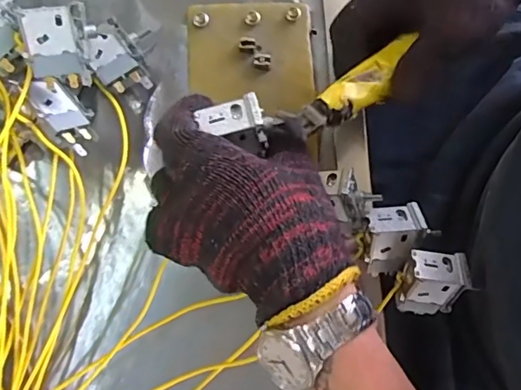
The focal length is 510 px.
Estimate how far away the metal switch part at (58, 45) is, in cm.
33.9
